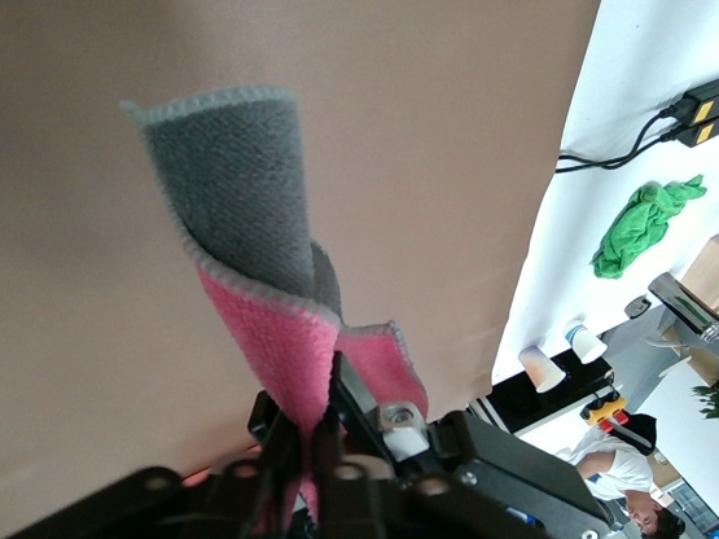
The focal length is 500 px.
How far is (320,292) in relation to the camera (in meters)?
0.14

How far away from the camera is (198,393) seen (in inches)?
26.49

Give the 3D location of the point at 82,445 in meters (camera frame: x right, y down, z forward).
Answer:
(-0.358, 0.227, 0.635)

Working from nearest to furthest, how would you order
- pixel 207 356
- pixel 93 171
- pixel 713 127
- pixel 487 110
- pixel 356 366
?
pixel 356 366
pixel 93 171
pixel 487 110
pixel 207 356
pixel 713 127

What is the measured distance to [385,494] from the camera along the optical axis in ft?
0.37

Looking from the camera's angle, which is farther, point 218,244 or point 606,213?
point 606,213

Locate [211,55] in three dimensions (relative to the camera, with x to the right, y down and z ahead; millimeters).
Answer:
(-117, -169, 389)

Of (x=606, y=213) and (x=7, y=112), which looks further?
(x=606, y=213)

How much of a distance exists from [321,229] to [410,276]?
192mm

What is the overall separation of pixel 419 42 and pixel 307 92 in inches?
4.54

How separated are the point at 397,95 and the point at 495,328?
598 mm

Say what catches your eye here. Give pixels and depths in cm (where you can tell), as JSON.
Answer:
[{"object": "cloth", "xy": [267, 285], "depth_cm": 12.7}, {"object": "green rag", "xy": [648, 222], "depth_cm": 91.1}, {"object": "seated person", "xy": [630, 477]}]

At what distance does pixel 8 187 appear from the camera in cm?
38.5

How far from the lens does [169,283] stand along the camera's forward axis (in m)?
0.52

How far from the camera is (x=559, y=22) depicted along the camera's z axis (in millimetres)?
522

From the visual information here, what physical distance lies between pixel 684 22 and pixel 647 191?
31.9 cm

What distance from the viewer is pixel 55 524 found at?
0.10 m

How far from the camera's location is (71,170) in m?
0.40
